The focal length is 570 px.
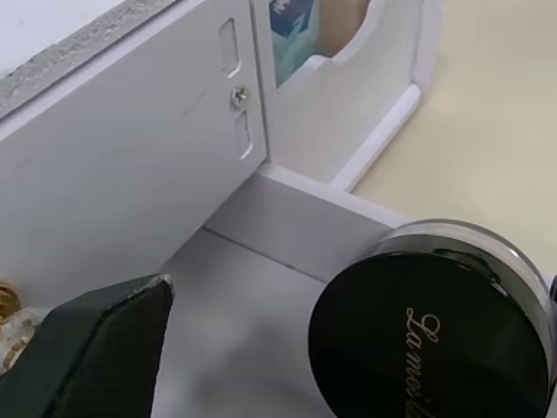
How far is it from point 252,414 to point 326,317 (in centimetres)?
5.3

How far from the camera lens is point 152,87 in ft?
0.338

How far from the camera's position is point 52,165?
91mm

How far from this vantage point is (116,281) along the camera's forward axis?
0.368ft

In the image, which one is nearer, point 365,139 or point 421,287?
point 421,287

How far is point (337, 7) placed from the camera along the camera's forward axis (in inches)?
7.77

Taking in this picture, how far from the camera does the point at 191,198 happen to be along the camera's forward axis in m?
0.123

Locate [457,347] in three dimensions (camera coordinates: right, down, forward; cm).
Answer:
(3.3, 2.5, 10.0)

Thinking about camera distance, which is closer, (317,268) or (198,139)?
(198,139)

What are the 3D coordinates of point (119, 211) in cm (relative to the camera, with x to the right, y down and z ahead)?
(-2.9, 0.1, 10.6)

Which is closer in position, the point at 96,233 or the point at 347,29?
the point at 96,233

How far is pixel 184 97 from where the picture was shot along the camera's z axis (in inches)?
4.36

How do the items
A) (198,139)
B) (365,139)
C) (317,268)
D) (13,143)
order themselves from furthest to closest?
1. (365,139)
2. (317,268)
3. (198,139)
4. (13,143)

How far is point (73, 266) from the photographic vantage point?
10.1 centimetres

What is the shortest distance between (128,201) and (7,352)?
3.4cm

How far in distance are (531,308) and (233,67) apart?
76mm

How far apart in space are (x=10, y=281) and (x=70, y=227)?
0.013m

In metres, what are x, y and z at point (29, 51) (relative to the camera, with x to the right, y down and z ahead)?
(-0.037, -0.024, 0.089)

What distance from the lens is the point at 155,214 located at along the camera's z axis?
0.377 feet

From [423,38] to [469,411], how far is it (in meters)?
0.168

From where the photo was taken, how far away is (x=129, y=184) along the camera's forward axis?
0.106m

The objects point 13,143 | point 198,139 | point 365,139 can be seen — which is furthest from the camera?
point 365,139
